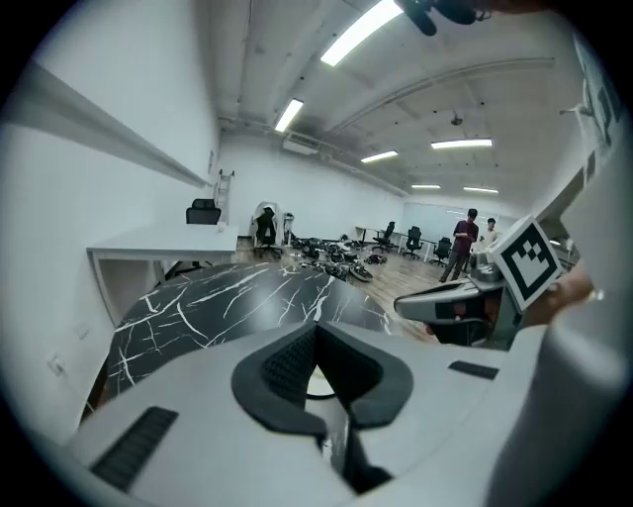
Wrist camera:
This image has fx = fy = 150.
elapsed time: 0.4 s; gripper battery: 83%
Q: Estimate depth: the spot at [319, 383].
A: About 0.22 metres.
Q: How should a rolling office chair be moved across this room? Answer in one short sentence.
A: Hold it by the backrest and roll it slowly around the clutter on the floor.
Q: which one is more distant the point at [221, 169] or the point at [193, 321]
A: The point at [221, 169] is farther.
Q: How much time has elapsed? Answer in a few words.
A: 0.4 s
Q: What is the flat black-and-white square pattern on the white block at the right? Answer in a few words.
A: A fiducial marker
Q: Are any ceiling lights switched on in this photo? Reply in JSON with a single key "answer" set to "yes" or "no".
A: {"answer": "yes"}
